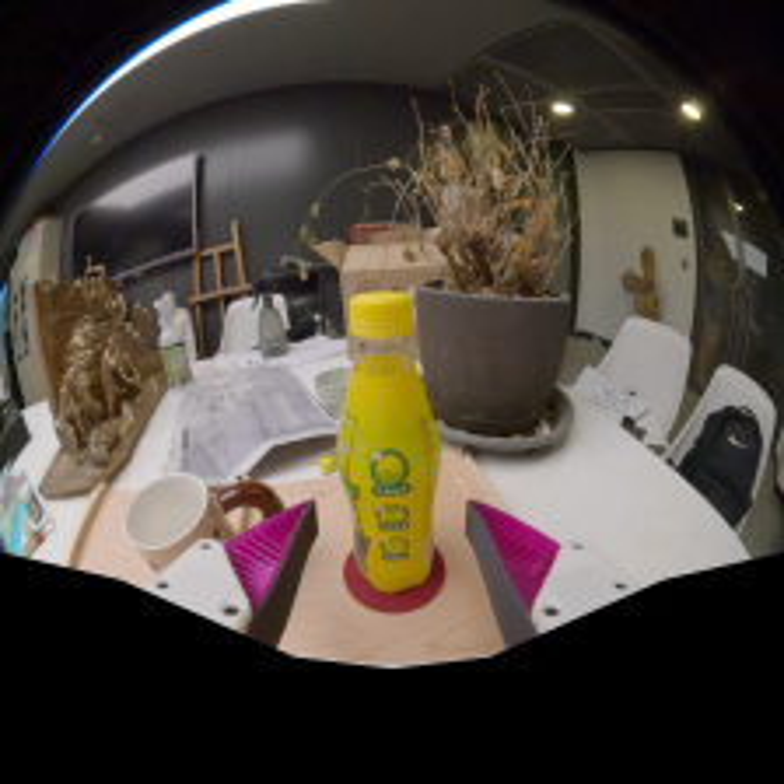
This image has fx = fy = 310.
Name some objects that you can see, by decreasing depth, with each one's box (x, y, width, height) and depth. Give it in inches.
- wooden easel: [189, 220, 63, 137], 74.6 in
- white chair: [217, 294, 73, 60], 61.1 in
- cardboard box: [315, 228, 133, 129], 25.0 in
- gray plant pot: [416, 284, 154, 154], 13.6 in
- red round coaster: [343, 550, 101, 62], 9.0 in
- white mug: [126, 472, 158, 98], 7.6 in
- wooden tray: [70, 452, 434, 213], 7.6 in
- yellow bottle: [336, 290, 105, 302], 6.1 in

